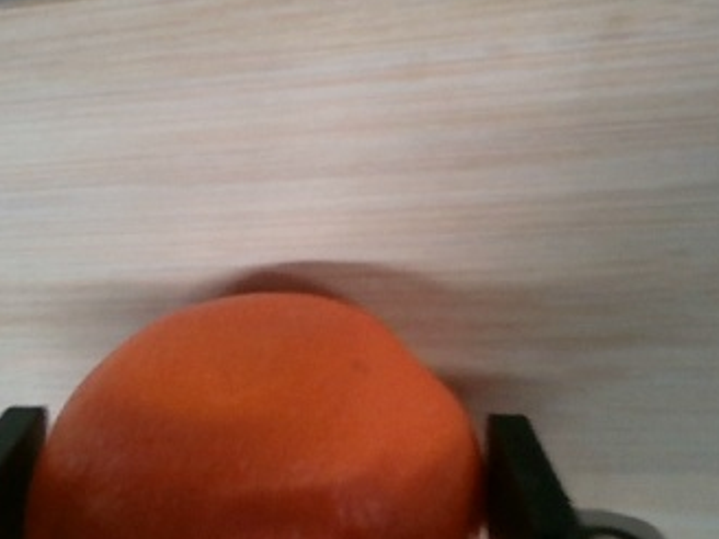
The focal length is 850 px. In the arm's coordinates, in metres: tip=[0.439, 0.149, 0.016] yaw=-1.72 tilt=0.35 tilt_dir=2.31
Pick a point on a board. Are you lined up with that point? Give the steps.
Board: at (489, 99)
Where the gripper would land: (281, 434)
Gap right in the picture ≈ 0.037 m
Gap up in the picture ≈ 0.074 m
Picture right, in the arm's axes = (cos(yaw), sin(yaw)) = (cos(-1.72), sin(-1.72)) = (-0.149, -0.989)
Picture up, in the arm's axes = (-sin(yaw), cos(yaw)) = (0.989, -0.149)
Move = gap right × picture right + gap up × picture up = 0.037 × (-0.149, -0.989) + 0.074 × (0.989, -0.149) = (0.068, -0.048) m
Target = tip + move = (0.439, 0.149) + (0.068, -0.048) = (0.507, 0.101) m
Distance to move = √(0.068² + (-0.048)²) = 0.083 m
Lined up (within 0.02 m)? 0.083 ≥ 0.02, so no
